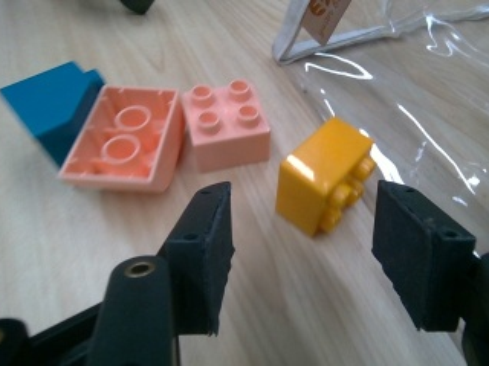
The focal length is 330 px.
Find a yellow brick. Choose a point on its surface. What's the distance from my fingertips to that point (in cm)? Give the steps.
Where the fingertips would meet: at (302, 202), depth: about 11.2 cm
Yellow brick: at (324, 171), depth: about 10.8 cm
Forward = object depth - fingertip depth = 10.8 - 11.2 = -0.4 cm
Right of the fingertips: about 0.7 cm
Down from the fingertips: about -1.0 cm
Total distance = sqrt(forward^2 + right^2 + down^2) = sqrt((-0.4)^2 + 0.7^2 + (-1.0)^2) = 1.3 cm
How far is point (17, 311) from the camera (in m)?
0.109
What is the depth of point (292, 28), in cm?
17.4
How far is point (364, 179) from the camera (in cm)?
11.7
